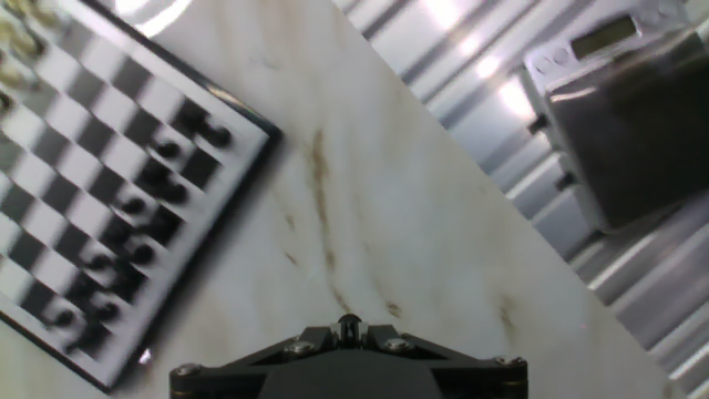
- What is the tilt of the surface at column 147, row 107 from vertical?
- 89°.
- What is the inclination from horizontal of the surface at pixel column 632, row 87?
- 1°.
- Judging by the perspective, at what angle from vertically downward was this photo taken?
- 3°.
